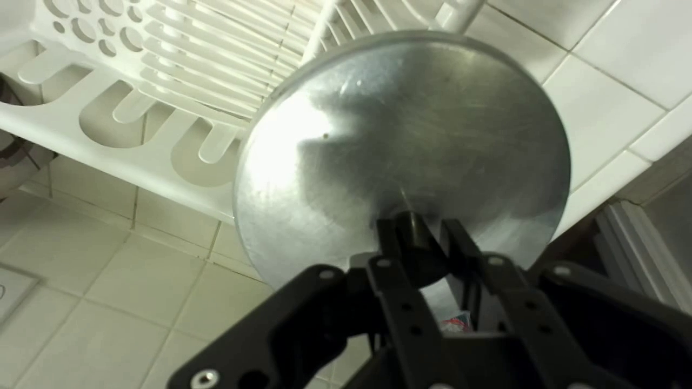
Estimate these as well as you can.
What is the depth value of the single central knob near column 412, row 232?
Options: 0.16 meters | 0.08 meters
Answer: 0.16 meters
Depth of the surface at column 553, row 266 from the viewer?
Options: 0.04 meters | 0.12 meters | 0.08 meters | 0.06 meters
Answer: 0.12 meters
The surface at column 196, row 265 is how far from the camera?
Options: 1.05 meters | 1.85 meters | 0.34 meters | 0.59 meters
Answer: 0.59 meters
Check whether the surface at column 290, row 89 lies at a greater depth than the surface at column 206, row 238.
Options: No | Yes
Answer: No
